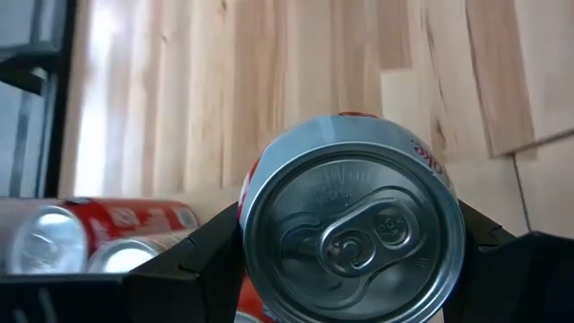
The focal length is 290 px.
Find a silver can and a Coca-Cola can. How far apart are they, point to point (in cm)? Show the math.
Silver can: pixel (352, 221), depth ≈ 7.5 cm
Coca-Cola can: pixel (70, 225), depth ≈ 16.2 cm
Difference across the image ≈ 14.1 cm
Depth difference = 16.2 - 7.5 = 8.7 cm
Straight-line distance = √(difference across the image² + depth difference²) = √(14.1² + 8.7²) = 16.6 cm
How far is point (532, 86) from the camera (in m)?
0.27
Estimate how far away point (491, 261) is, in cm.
6.2
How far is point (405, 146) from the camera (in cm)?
7.5
